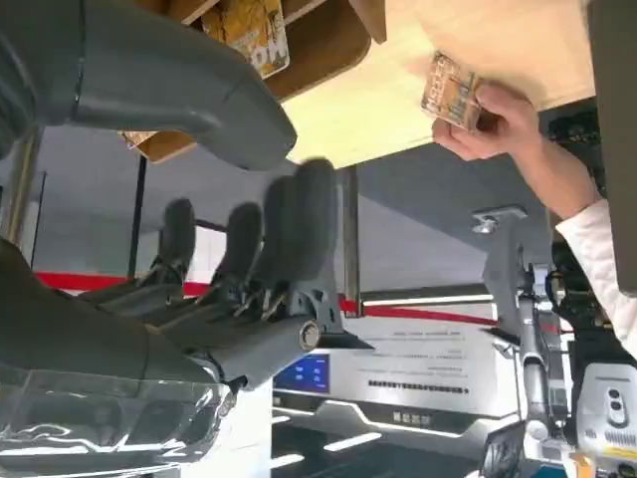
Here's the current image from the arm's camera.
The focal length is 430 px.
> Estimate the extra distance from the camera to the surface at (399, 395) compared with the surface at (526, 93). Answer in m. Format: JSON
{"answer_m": 6.61}
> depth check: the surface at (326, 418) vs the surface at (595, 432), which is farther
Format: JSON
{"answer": "surface at (326, 418)"}
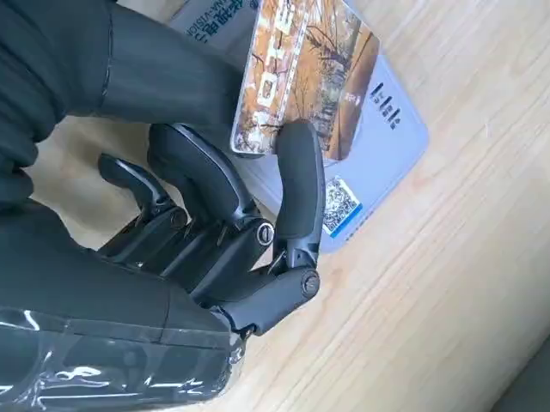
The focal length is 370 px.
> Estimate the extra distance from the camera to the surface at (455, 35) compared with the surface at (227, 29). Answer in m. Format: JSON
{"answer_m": 0.07}
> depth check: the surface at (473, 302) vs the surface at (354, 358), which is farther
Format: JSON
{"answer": "surface at (473, 302)"}
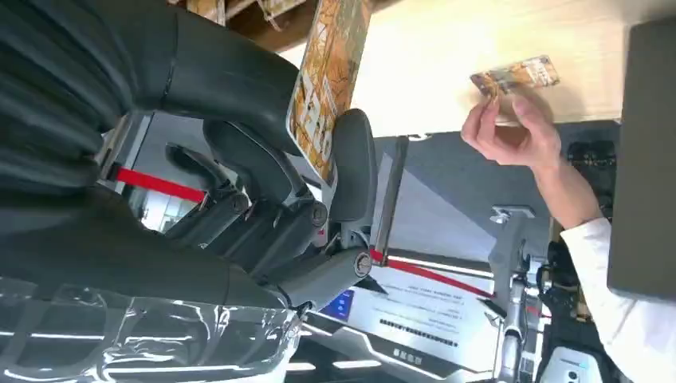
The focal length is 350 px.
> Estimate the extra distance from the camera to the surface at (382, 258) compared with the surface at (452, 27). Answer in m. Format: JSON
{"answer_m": 1.55}
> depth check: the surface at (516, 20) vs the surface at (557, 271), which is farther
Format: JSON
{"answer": "surface at (557, 271)"}
